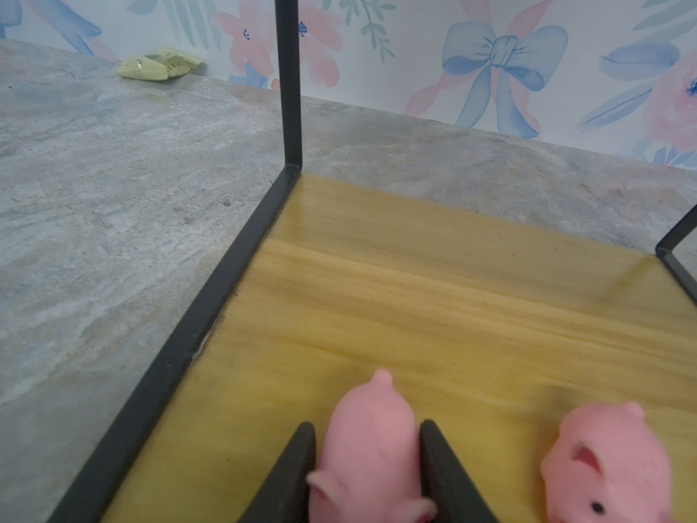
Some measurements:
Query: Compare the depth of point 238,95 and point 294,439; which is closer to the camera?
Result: point 294,439
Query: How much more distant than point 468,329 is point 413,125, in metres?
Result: around 0.207 meters
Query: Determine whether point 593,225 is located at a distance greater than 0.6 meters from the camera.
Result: no
